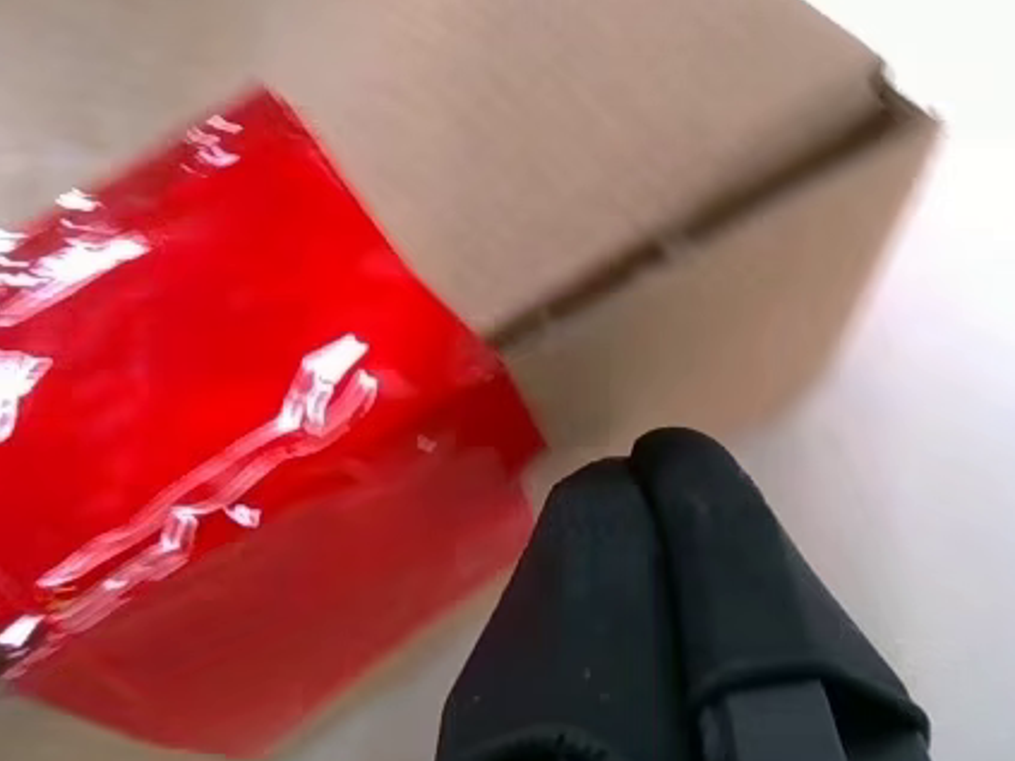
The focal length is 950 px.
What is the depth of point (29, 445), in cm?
8.0
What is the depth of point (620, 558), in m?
0.069
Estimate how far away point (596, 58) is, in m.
0.092
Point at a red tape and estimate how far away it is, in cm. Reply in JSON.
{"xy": [217, 454], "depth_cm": 7.8}
